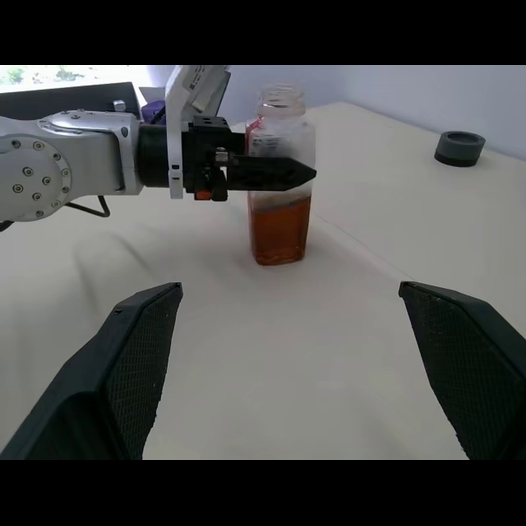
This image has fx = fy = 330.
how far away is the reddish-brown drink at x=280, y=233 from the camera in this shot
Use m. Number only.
0.303

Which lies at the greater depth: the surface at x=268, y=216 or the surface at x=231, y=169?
surface at x=268, y=216

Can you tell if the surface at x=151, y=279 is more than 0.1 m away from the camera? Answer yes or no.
yes

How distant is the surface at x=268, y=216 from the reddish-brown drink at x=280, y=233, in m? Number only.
0.023

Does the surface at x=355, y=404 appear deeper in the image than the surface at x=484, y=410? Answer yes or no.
yes

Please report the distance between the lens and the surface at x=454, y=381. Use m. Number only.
0.076

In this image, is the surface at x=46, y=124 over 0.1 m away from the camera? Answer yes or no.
yes

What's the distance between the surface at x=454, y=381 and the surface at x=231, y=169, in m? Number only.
0.209

